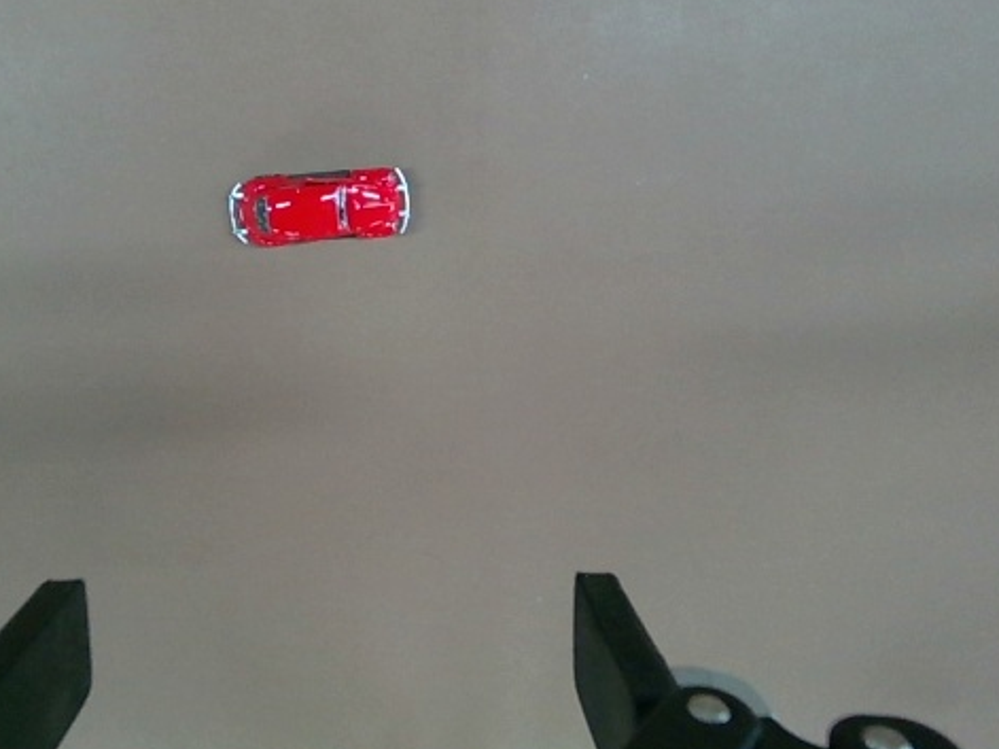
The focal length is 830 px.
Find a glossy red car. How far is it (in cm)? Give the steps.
Location: (346, 202)
Endpoints: (229, 213), (407, 201)
Apparent size = √((407 - 229)² + (213 - 201)²) = 178 px
True size ≈ 11.7 cm
Depth = focal length · true size / apparent size = 830 · 11.7 / 178 = 54.6 cm
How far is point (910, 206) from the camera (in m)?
0.55
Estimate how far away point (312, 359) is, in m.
0.57
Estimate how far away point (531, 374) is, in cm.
57.1
